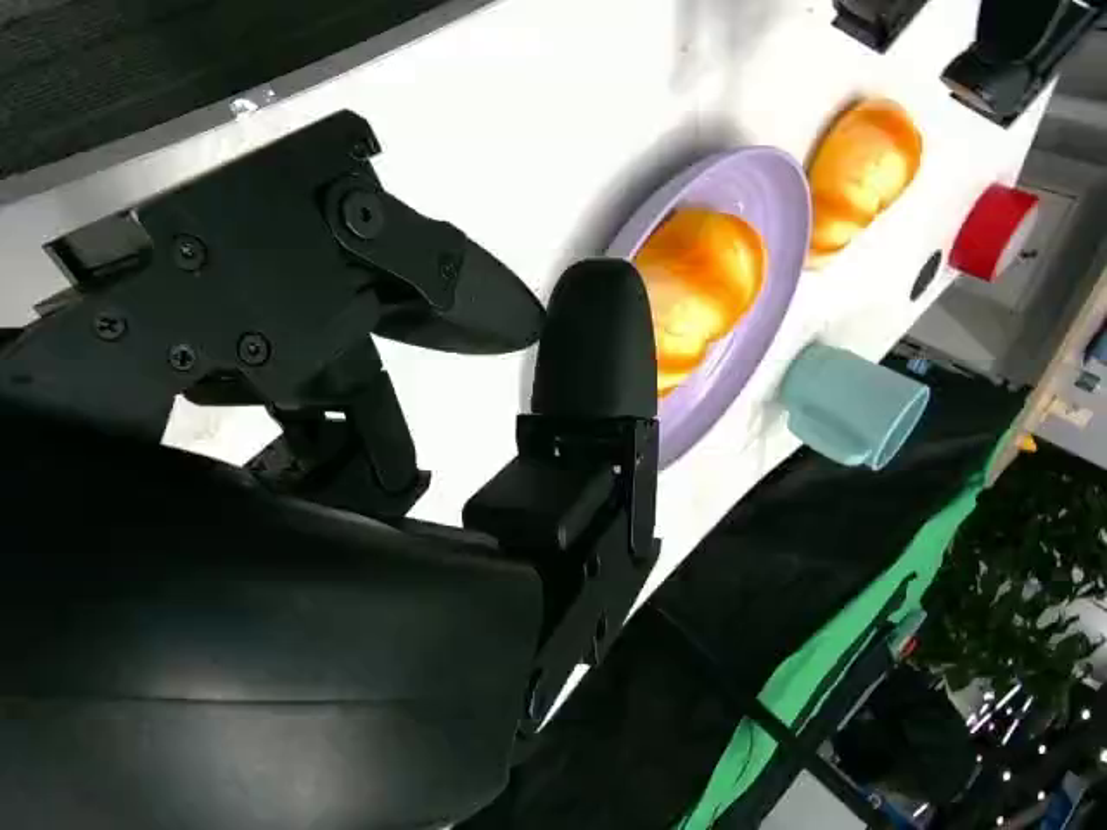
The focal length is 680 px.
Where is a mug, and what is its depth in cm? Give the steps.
Pixel: (848, 407)
Edge pixels: (783, 381), (908, 435)
Size in the image = √((908 - 783)² + (435 - 381)²) = 136 px
Actual size ≈ 11.1 cm
Distance = focal length × actual size / size in the image = 680 × 11.1 / 136 = 55.5 cm
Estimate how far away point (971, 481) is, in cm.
107.5
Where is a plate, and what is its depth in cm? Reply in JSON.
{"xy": [779, 182], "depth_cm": 35.5}
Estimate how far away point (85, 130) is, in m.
0.746
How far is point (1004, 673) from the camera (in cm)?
365.3
